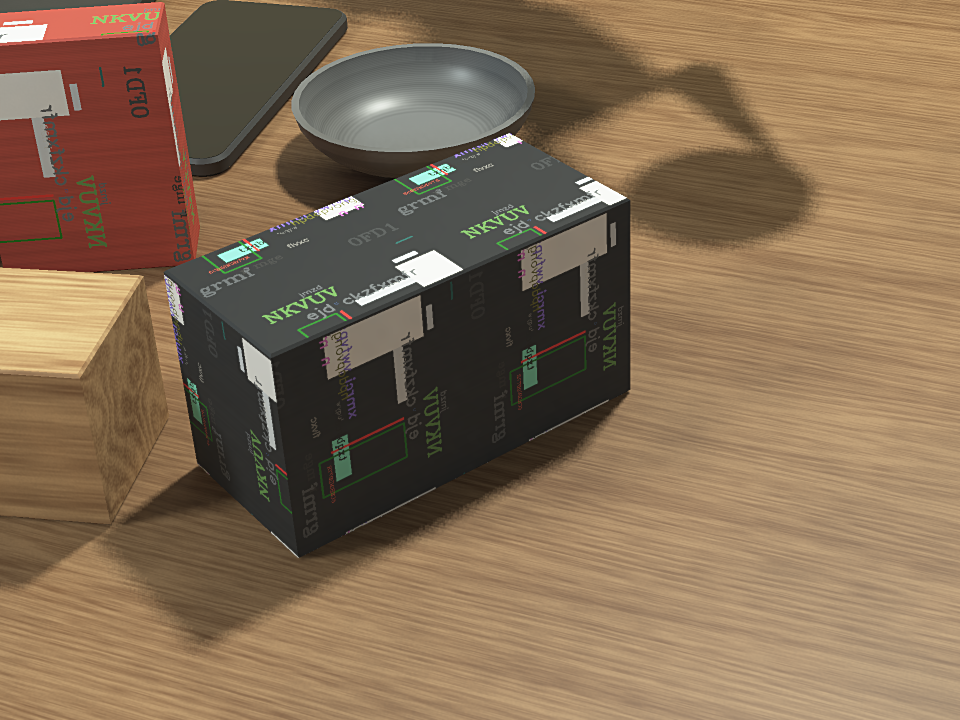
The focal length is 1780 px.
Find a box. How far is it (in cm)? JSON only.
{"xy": [403, 336], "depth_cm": 50.8}
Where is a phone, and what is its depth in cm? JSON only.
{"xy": [243, 71], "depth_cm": 78.1}
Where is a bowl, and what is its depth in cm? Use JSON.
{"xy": [411, 105], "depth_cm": 75.1}
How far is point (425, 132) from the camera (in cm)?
73.3
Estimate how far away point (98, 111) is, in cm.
62.5
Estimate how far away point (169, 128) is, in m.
0.630
